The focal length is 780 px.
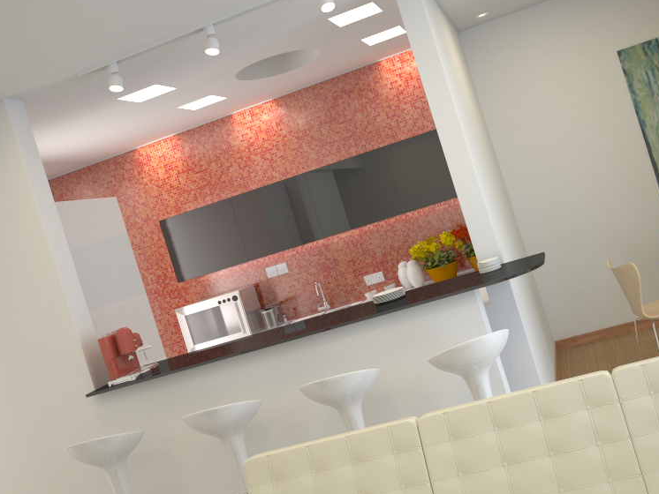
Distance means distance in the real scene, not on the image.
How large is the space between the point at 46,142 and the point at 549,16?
15.2 feet

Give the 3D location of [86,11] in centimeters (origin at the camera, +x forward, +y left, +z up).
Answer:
(405, 125, 121)

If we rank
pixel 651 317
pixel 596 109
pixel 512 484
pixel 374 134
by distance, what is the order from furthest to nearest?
pixel 374 134, pixel 596 109, pixel 651 317, pixel 512 484

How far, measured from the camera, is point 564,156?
7.18 m

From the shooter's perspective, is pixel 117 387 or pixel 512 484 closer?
pixel 512 484

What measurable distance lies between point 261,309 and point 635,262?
11.9ft

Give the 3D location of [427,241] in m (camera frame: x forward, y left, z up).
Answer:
(7.62, -0.97, 0.06)

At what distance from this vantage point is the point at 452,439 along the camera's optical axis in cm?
310

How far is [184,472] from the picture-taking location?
5.08 meters

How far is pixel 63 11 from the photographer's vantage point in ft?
13.0

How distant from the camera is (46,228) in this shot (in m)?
5.19

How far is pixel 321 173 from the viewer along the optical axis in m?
7.49

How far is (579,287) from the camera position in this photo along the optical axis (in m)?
7.27

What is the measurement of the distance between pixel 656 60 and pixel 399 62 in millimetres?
2365

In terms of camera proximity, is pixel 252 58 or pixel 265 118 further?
pixel 265 118

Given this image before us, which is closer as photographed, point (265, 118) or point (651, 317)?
point (651, 317)

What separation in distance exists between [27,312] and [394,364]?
2462 millimetres

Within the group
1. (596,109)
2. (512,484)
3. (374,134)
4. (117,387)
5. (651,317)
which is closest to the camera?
(512,484)

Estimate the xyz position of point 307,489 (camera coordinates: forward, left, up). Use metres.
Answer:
(3.26, 0.09, -1.00)

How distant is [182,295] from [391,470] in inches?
220

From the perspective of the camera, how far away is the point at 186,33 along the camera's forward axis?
16.1 ft

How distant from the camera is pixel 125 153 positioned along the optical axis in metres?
8.42

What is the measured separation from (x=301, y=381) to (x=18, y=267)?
6.68ft
